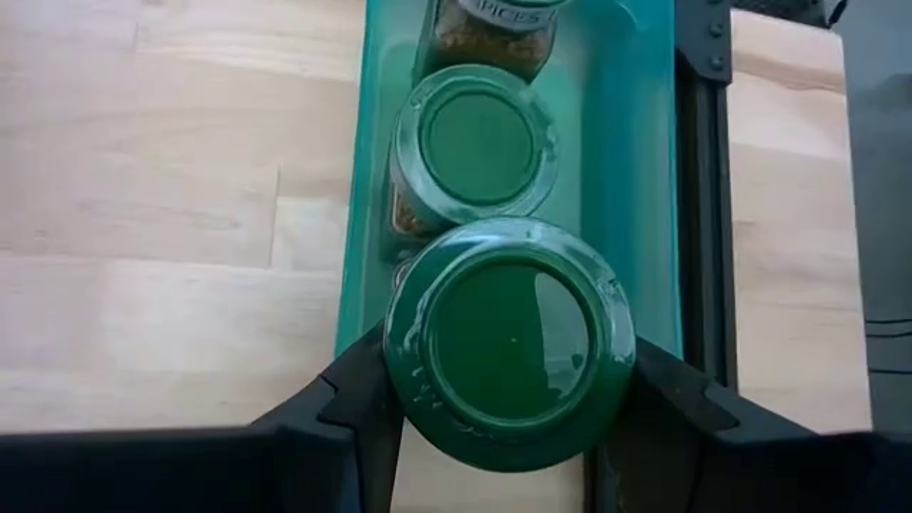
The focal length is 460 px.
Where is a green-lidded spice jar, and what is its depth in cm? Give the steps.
Pixel: (510, 341)
Edges: (470, 225), (550, 464)
Size in the image = √((550 - 470)² + (464 - 225)²) = 252 px
Real size ≈ 4.4 cm
Depth = focal length × real size / size in the image = 460 × 4.4 / 252 = 8.0 cm
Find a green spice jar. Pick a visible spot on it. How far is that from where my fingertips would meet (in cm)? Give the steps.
Where the fingertips would meet: at (503, 337), depth ≈ 10.9 cm
Green spice jar: at (495, 33), depth ≈ 14.5 cm
Ahead = object depth - fingertip depth = 14.5 - 10.9 = 3.6 cm
Right of the fingertips ≈ 0.1 cm
Down from the fingertips ≈ -9.0 cm
Straight-line distance = √(ahead² + right² + down²) = √(3.6² + 0.1² + (-9.0)²) = 9.7 cm
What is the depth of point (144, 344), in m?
0.19
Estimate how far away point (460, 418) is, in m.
0.08
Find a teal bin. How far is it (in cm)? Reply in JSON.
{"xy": [603, 84], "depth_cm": 23.9}
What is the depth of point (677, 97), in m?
0.26
